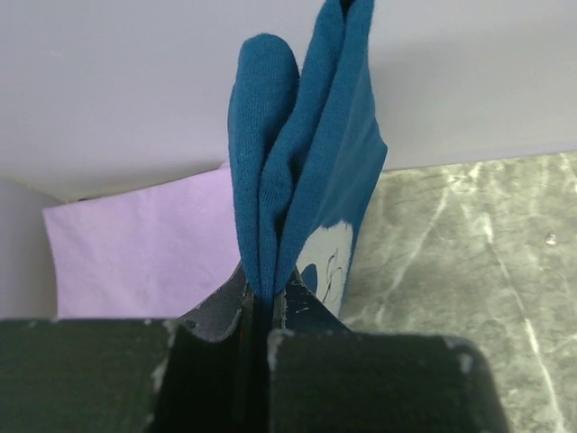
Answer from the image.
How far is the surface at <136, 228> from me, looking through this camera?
37.0 cm
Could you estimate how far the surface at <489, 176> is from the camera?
37.7 cm
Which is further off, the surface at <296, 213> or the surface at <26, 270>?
the surface at <26, 270>
